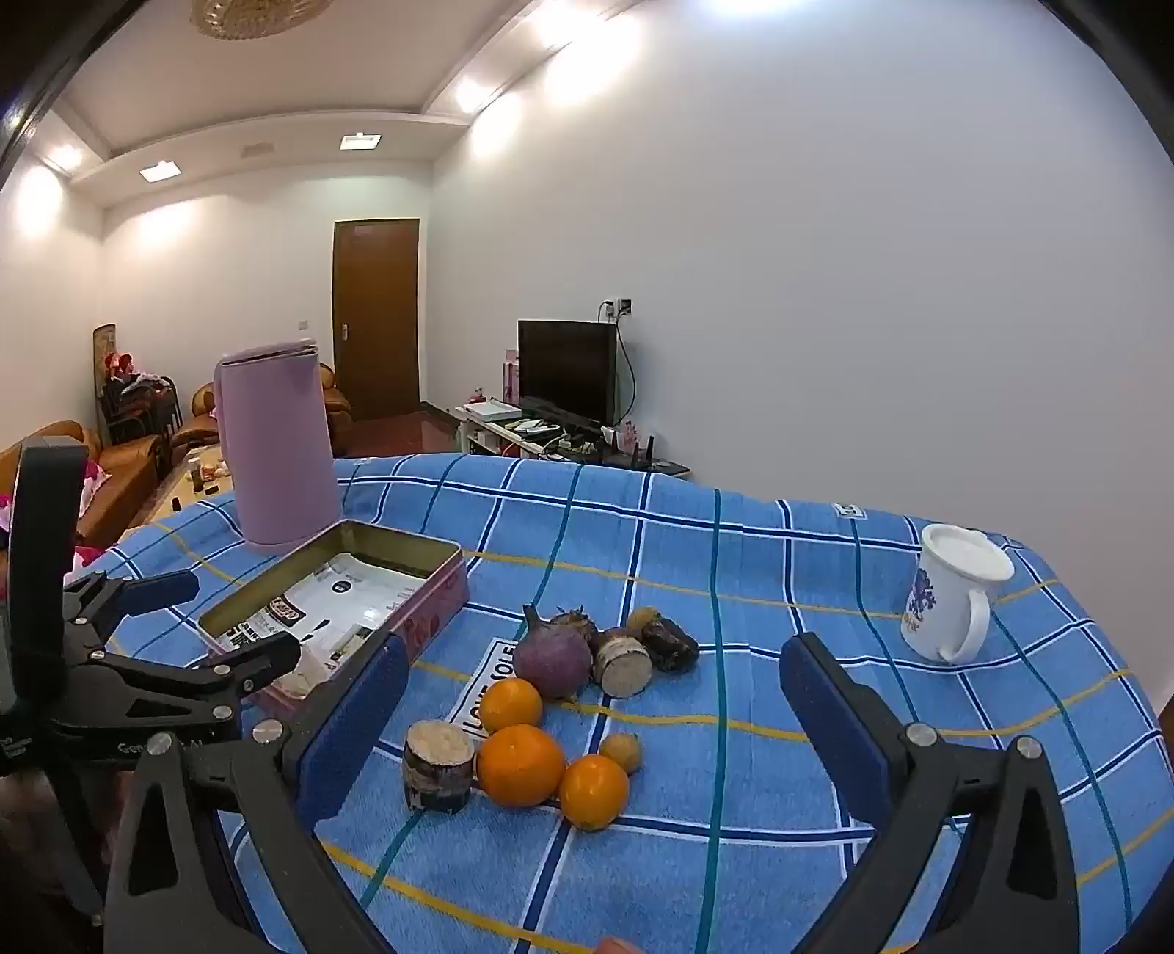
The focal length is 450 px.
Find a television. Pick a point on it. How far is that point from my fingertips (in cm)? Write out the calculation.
Where the fingertips would meet: at (596, 629), depth ≈ 12.9 cm
Television: at (564, 359), depth ≈ 202.3 cm
Ahead = object depth − fingertip depth = 202.3 − 12.9 = 189.4 cm
Right of the fingertips ≈ -13.4 cm
Down from the fingertips ≈ -71.9 cm
Total distance = √(ahead² + right² + down²) = √(189.4² + (-13.4)² + (-71.9)²) = 203.0 cm
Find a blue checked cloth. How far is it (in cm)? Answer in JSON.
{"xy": [731, 842], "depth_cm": 17.6}
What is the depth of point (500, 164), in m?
2.395
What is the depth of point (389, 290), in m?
3.712
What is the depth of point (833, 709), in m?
0.079
